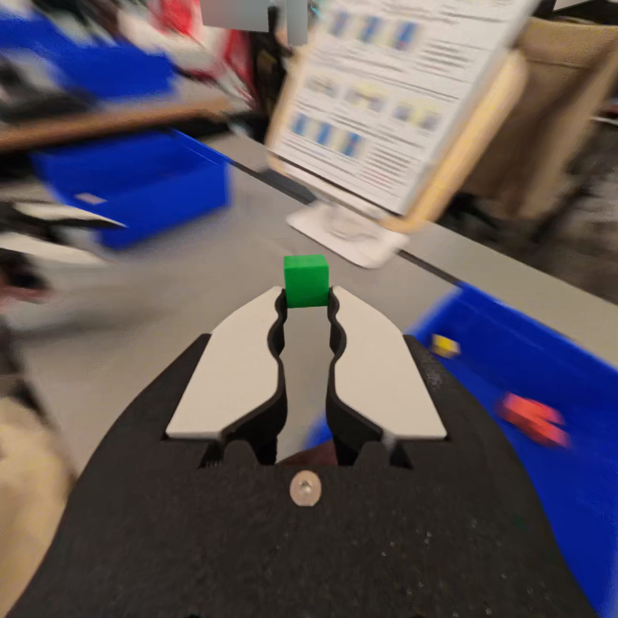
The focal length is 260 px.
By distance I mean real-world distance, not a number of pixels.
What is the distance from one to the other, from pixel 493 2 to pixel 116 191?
727mm

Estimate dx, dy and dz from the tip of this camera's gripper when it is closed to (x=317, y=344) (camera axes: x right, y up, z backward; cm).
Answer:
(1.3, -6.3, -24.8)

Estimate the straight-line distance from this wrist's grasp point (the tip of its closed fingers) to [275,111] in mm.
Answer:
1726

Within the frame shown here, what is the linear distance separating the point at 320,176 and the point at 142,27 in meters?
1.151

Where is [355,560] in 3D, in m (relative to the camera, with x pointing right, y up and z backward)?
(0.007, -0.040, -0.041)

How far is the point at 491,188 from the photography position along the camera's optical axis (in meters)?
1.468

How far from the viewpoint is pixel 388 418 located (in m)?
0.066

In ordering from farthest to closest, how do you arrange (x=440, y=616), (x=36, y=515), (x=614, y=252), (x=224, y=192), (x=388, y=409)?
(x=614, y=252)
(x=224, y=192)
(x=36, y=515)
(x=388, y=409)
(x=440, y=616)

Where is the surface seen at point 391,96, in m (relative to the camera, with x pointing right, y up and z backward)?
(0.119, 0.306, -0.373)

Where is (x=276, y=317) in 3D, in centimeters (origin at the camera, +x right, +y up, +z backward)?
(-1.3, -0.3, -10.1)

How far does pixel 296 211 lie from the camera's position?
24.59 inches

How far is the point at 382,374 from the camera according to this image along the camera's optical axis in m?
0.078

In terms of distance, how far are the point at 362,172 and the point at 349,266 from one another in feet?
0.546

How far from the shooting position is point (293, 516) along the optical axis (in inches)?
1.79

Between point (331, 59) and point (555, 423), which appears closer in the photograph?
point (555, 423)

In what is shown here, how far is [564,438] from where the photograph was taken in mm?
309

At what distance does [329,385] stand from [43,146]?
103.9cm

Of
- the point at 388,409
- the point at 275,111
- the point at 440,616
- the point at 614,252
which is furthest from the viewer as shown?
the point at 614,252

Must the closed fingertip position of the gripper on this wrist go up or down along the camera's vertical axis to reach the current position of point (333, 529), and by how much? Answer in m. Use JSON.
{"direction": "down", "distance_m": 0.047}

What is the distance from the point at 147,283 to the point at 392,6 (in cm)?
54.9

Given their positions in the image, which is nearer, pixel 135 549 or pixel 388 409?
pixel 135 549

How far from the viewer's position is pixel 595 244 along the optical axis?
77.12 inches

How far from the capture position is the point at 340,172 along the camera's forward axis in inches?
16.77

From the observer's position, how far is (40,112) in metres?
0.599

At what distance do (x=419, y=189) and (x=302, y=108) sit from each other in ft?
0.838

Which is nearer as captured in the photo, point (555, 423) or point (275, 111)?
point (555, 423)

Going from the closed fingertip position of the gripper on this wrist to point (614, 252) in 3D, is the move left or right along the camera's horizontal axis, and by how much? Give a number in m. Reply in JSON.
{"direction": "right", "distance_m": 2.253}
